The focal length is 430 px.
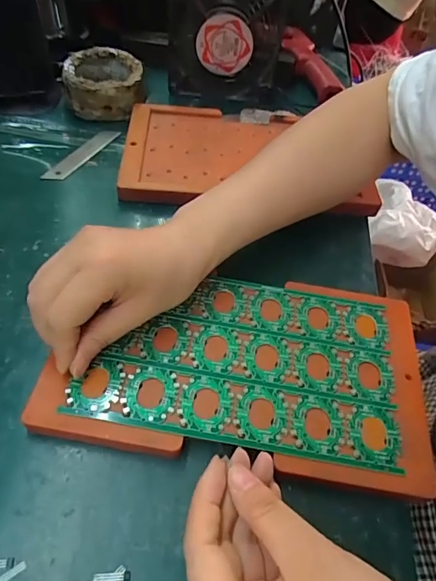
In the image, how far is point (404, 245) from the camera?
2.602 feet

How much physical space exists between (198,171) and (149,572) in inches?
12.42

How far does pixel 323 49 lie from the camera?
23.54 inches

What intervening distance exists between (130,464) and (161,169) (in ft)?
0.858

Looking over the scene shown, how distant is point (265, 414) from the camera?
26.2 centimetres

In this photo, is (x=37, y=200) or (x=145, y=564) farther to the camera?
(x=37, y=200)

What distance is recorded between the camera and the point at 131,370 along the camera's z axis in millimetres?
271

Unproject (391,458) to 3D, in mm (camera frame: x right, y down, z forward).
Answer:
(101, 98, 251)

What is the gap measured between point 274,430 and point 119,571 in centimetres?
10.8

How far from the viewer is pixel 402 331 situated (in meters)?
0.307

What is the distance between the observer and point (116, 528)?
0.231 meters

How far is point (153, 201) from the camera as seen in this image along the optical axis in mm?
384

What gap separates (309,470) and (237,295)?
0.127 meters

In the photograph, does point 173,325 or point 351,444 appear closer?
point 351,444

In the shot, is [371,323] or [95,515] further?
[371,323]

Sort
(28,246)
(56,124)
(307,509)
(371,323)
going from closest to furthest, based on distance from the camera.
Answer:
(307,509) → (371,323) → (28,246) → (56,124)

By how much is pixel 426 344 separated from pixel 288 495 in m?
0.750

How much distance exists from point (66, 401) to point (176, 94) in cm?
38.1

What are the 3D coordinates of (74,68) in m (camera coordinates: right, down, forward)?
(-0.149, -0.231, 0.448)

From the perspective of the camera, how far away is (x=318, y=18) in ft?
1.922

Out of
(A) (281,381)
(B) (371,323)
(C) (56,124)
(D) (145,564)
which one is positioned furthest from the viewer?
(C) (56,124)

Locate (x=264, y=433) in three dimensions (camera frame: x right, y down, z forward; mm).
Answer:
(27, 84, 254)

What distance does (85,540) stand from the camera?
22.6 centimetres
